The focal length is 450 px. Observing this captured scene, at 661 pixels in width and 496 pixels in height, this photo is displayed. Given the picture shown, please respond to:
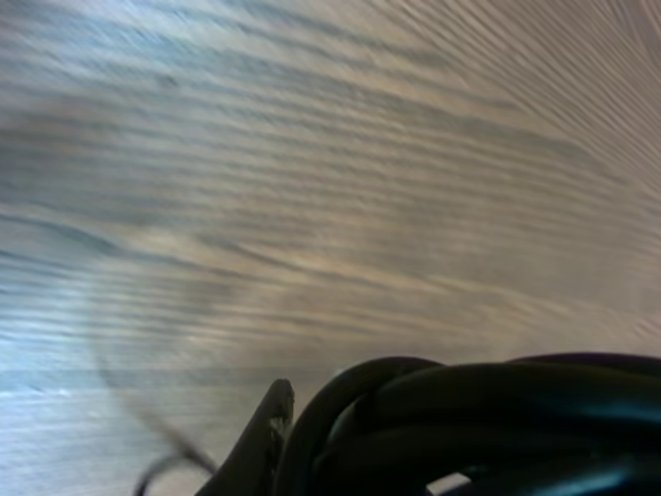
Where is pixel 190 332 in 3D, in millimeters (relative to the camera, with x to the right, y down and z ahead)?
(-69, 42, 220)

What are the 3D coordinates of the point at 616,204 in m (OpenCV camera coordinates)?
(0.258, -0.039, 0.403)

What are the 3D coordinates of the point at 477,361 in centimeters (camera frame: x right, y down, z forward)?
(12.6, 9.7, 38.4)

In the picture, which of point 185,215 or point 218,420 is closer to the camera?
point 185,215

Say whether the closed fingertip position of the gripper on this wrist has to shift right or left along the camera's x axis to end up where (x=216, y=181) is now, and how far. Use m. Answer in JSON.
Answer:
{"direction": "left", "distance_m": 0.048}

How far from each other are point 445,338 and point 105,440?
23.6 centimetres

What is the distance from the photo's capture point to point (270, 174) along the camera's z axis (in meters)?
0.208

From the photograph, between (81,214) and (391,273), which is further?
(391,273)

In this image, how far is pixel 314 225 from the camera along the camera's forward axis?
23.3cm

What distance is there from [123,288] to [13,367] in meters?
0.053

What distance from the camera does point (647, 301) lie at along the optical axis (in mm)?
550

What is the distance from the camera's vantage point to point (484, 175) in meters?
0.289

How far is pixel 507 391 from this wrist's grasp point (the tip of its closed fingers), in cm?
3.7

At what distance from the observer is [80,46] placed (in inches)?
5.92

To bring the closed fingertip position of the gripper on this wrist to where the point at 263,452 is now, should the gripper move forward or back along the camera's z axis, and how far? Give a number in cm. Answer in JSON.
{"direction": "back", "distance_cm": 3.0}

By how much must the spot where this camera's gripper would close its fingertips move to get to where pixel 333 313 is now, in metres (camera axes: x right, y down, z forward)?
(0.004, 0.005, 0.172)

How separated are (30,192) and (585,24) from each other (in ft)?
1.051

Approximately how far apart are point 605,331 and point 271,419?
55.4 cm

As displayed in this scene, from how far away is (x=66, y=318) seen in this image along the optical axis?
185 millimetres

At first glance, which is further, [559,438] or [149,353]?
[149,353]

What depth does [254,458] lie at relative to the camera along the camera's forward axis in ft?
0.207

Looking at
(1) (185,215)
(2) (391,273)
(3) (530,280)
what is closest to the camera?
(1) (185,215)

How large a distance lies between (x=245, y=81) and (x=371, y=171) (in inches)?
3.27

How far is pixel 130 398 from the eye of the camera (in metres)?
0.217

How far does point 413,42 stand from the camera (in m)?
0.220

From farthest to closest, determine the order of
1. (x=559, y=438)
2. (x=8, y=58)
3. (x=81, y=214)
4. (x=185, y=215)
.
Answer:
(x=185, y=215), (x=81, y=214), (x=8, y=58), (x=559, y=438)

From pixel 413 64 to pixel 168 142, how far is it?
0.127 metres
